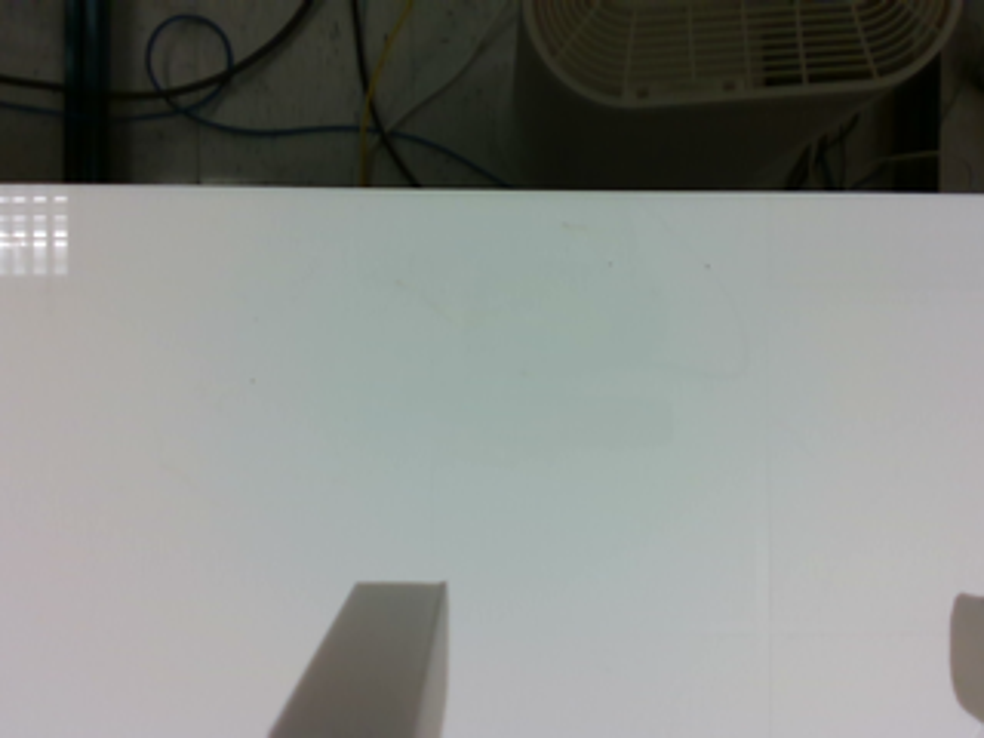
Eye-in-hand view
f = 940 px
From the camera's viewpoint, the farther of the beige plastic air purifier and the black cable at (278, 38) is the black cable.
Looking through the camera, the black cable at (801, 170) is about 134 cm away.
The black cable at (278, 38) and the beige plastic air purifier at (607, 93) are 62 cm apart.
